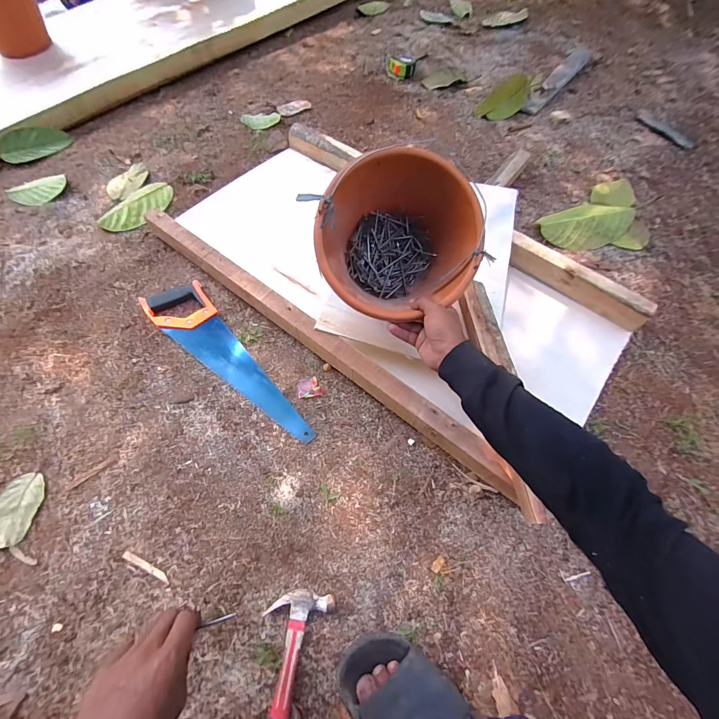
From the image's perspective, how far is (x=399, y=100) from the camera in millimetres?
1142

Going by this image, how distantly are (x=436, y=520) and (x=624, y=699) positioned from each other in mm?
330

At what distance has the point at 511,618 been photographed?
52.4 centimetres

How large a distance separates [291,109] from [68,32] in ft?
2.658

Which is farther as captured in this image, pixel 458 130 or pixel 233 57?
pixel 233 57

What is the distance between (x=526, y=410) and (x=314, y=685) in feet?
1.536

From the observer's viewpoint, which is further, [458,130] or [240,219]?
[458,130]

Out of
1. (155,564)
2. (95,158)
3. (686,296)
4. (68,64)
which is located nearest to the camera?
(155,564)

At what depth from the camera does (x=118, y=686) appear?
12.50 inches

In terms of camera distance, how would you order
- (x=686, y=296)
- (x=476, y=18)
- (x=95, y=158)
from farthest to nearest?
(x=476, y=18)
(x=95, y=158)
(x=686, y=296)

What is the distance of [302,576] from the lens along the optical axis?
0.541 m

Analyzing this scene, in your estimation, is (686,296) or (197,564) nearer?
(197,564)

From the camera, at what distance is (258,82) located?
3.855 ft

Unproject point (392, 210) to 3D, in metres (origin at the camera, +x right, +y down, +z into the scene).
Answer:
(0.059, -0.264, 0.629)

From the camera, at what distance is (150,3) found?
3.988ft

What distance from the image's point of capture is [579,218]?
0.858 m

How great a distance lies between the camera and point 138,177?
0.926 metres

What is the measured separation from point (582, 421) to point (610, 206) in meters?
0.578

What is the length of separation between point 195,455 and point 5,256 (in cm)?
68.1

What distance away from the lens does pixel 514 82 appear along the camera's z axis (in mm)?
1143

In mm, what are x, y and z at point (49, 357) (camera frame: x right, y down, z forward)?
(-602, -4, 688)

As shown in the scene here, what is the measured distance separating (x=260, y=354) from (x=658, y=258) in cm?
93.9

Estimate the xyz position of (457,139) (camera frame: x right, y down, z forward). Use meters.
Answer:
(0.291, -0.650, 1.046)
